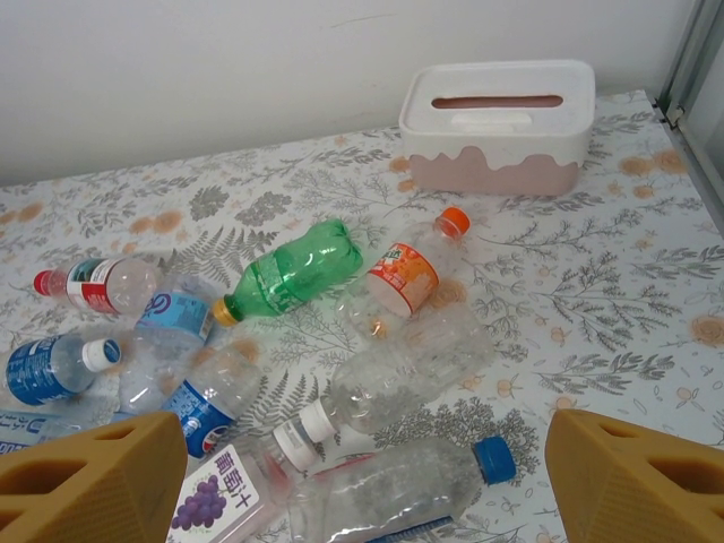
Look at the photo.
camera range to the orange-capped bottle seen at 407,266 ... 397 mm
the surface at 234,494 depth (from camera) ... 332 mm
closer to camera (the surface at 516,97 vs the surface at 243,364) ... the surface at 243,364
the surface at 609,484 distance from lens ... 71 mm
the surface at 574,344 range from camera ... 384 mm
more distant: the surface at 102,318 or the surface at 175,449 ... the surface at 102,318
